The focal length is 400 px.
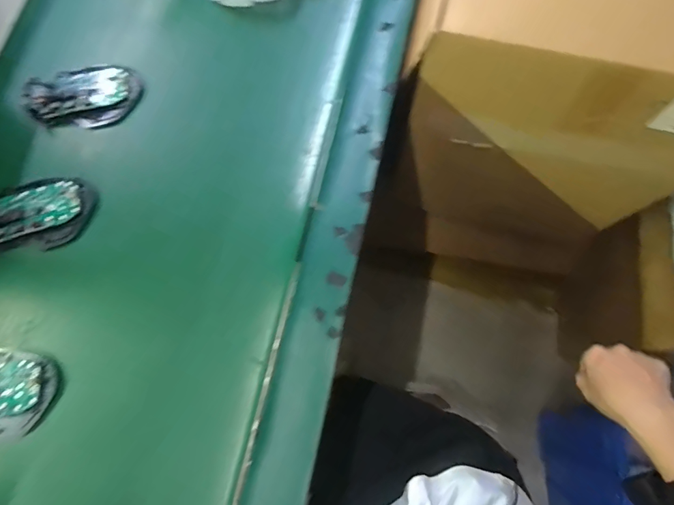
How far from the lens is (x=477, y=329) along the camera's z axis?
1027 millimetres

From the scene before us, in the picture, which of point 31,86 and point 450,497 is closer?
point 450,497

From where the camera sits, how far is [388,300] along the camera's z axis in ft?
3.709

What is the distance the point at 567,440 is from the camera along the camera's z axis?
960 mm

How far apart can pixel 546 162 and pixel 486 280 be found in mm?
541

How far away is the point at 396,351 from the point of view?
1.101 meters

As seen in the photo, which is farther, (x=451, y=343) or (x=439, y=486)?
(x=451, y=343)

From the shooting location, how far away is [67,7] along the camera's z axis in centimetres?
49.8

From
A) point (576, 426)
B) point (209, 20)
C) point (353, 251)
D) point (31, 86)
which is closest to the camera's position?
point (353, 251)

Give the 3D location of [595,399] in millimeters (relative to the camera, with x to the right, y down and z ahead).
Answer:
(263, 149, 399)

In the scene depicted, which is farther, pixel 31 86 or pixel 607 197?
pixel 607 197

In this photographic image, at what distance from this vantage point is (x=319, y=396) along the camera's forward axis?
13.23 inches

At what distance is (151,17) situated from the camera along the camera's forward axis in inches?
19.86

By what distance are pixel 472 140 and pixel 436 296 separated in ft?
2.105

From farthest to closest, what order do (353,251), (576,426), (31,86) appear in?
(576,426)
(31,86)
(353,251)

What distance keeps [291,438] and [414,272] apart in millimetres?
842

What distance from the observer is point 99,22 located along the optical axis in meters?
0.501

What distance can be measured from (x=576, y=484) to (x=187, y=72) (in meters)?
1.141

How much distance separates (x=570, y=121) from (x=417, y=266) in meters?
0.704

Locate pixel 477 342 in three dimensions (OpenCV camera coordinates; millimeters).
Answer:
(364, 233, 1020)

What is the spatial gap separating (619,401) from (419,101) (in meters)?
0.381

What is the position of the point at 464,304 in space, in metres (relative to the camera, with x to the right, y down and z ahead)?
(0.339, 0.140, 1.052)

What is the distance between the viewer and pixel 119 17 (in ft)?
1.643
